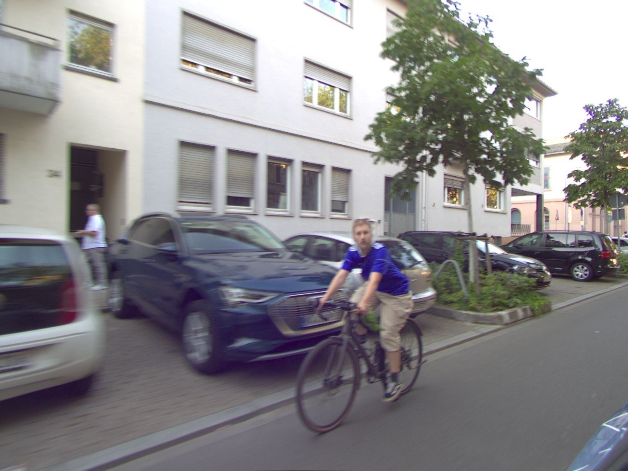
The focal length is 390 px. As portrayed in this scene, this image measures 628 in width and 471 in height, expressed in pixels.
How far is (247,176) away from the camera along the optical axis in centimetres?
1123

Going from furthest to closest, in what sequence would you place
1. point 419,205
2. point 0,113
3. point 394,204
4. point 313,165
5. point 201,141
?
point 394,204, point 419,205, point 313,165, point 201,141, point 0,113

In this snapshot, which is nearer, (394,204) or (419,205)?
(419,205)

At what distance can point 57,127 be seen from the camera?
7.97 metres

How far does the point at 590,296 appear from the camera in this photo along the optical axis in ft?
32.2

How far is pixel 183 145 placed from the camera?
9952 mm

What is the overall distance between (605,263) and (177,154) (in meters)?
13.4

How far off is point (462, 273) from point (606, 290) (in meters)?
4.87

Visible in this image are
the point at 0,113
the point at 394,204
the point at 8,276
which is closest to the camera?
the point at 8,276

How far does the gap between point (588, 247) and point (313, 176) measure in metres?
9.38

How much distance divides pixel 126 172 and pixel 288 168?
4.93 m

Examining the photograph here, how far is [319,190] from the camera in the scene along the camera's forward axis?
1317 cm

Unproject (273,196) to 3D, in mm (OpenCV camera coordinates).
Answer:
(-1628, -1504, 15377)

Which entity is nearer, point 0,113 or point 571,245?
point 0,113

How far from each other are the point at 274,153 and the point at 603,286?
33.6 feet

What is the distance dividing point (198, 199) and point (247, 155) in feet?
6.52

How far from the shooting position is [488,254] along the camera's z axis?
10.0 m

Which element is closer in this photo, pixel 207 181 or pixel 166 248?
pixel 166 248

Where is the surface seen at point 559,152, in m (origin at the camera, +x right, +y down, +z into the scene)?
(22.20, -7.22, 35.90)

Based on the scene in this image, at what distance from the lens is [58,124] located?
26.1 feet

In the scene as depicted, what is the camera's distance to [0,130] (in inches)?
289

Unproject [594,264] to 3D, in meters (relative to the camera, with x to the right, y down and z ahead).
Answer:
(9.14, 0.92, 13.04)

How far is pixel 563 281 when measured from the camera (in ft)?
40.1
